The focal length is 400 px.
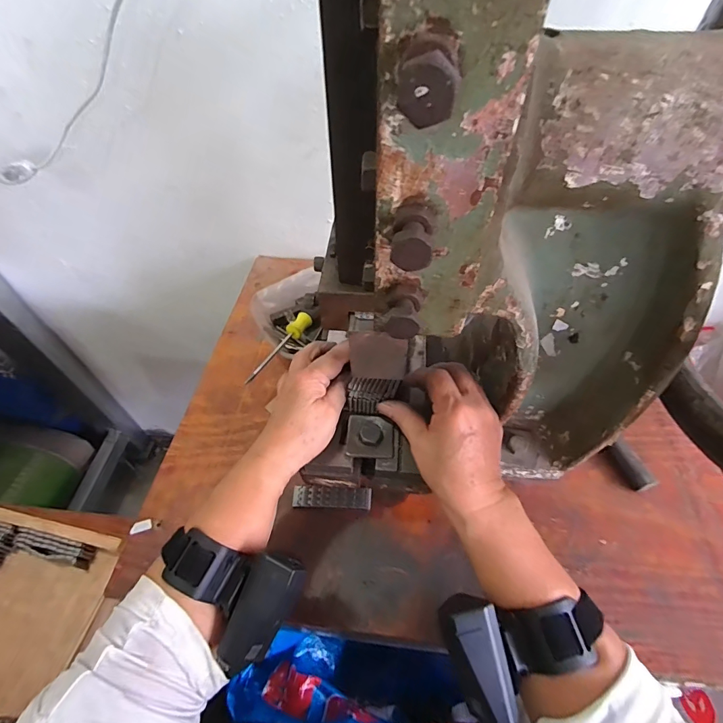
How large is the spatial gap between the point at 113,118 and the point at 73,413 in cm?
82.0

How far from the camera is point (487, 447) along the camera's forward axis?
300mm

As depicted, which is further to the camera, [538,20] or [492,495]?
[492,495]

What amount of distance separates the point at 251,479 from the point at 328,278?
159mm

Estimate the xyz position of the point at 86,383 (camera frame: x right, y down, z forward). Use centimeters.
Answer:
(-70.0, 5.6, 101.4)

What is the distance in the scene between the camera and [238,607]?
0.27 metres

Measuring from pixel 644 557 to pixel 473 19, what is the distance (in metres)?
0.45

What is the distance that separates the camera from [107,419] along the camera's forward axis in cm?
111.9

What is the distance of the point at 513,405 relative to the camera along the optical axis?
1.042ft

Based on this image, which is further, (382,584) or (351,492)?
(351,492)

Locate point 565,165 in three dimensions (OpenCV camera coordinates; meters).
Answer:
(0.100, -0.096, 0.195)

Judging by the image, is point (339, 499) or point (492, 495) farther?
point (339, 499)

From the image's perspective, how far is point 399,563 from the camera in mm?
375

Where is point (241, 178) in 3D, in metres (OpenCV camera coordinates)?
(-0.193, -0.295, 0.644)

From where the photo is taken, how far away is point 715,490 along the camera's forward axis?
41.0cm

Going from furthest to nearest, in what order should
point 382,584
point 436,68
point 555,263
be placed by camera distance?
point 382,584 → point 555,263 → point 436,68

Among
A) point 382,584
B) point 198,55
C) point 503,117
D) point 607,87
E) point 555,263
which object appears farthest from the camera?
point 198,55

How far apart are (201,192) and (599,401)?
654 millimetres

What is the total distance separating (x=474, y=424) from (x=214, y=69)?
0.51 m

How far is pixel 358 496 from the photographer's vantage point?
16.23 inches

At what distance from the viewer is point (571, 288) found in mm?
296

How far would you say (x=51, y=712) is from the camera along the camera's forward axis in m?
0.22

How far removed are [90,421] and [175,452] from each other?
84.6 centimetres
